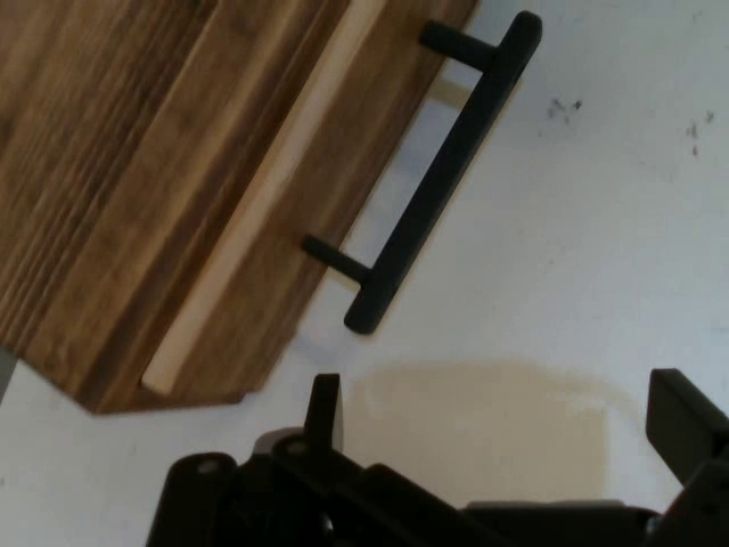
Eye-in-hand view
(1) From this vantage point, how far off is the handle at x=437, y=188 in mm? Answer in a sentence.
Solution: That's 350 millimeters.
(2) Give me the direct distance from the handle at x=437, y=188 to the box at x=136, y=148. I need it in mm. Answer in a sentence.
Solution: The distance is about 146 millimeters.
(3) Depth of the box at x=136, y=148 from the viewer in mm? Tell me briefly.
Solution: 320 millimeters, roughly.
(4) Check: the point at x=179, y=176 nearer than 700 millimeters to camera?
Solution: yes
(5) Please tell me the depth of the point at x=187, y=181 as seen from the camera. I need it in mm. Answer in a sentence.
Solution: Its depth is about 311 millimeters.
(6) Which of the point at x=21, y=384 and the point at x=231, y=33 is at the greater distance from the camera? Answer in a sentence.
Solution: It's the point at x=21, y=384.
(7) Does the point at x=294, y=309 lie beyond 1000 millimeters of the camera?
Solution: no
(8) Along the viewing direction, how far away is the point at x=55, y=39 in mm? Answer in a sentence.
Solution: That's 343 millimeters.
